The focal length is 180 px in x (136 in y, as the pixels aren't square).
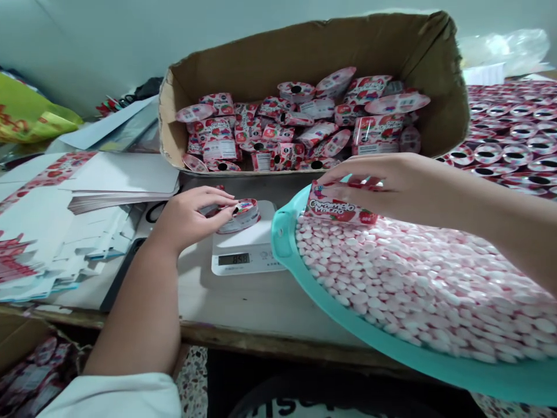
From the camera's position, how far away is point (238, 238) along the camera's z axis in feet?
1.028

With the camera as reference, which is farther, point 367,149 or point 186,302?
point 367,149

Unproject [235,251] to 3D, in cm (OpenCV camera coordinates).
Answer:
(-7.6, 9.8, 31.3)

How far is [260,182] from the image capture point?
0.470 meters

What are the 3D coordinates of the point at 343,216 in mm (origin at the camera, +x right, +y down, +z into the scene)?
(78, 13, 243)

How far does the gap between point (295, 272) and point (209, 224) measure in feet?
0.417

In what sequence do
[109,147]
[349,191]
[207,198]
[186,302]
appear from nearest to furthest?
[349,191], [207,198], [186,302], [109,147]

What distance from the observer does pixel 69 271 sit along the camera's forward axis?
253mm

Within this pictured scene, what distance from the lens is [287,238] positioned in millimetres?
236

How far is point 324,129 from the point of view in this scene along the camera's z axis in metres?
0.386

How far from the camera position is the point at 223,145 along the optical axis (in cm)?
42.4

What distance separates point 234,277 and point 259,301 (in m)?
0.062

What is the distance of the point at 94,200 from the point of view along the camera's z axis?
0.316 meters

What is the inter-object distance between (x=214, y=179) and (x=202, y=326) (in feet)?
1.348

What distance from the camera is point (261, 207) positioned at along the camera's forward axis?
1.197 ft

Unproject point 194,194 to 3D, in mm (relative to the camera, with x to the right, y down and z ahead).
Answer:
(-112, -26, 229)

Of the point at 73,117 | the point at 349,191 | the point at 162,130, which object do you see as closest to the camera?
the point at 349,191

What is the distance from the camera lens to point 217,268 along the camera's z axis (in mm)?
292

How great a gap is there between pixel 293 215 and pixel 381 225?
0.115m

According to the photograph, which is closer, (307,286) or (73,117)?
(307,286)

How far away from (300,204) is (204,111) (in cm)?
34.5

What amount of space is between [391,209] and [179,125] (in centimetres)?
49.6
